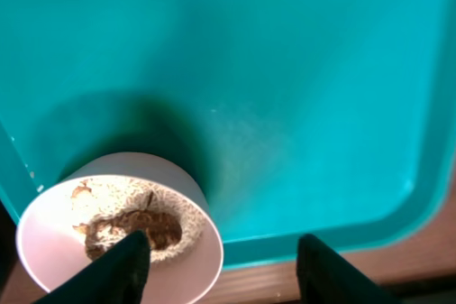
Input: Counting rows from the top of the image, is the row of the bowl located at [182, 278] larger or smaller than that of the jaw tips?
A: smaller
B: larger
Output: B
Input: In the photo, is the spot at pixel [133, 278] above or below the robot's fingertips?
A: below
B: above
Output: A
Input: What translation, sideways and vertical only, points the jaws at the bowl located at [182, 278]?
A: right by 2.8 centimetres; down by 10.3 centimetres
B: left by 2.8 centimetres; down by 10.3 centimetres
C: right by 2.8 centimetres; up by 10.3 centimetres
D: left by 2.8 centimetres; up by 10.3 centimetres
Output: B
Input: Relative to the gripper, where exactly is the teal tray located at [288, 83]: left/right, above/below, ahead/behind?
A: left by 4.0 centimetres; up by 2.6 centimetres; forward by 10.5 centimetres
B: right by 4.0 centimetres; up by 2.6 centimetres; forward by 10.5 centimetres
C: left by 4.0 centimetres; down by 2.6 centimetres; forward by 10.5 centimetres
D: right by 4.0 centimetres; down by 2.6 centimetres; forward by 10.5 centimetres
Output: B
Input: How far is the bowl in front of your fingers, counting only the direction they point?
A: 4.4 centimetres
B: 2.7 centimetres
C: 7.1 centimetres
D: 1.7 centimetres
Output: C
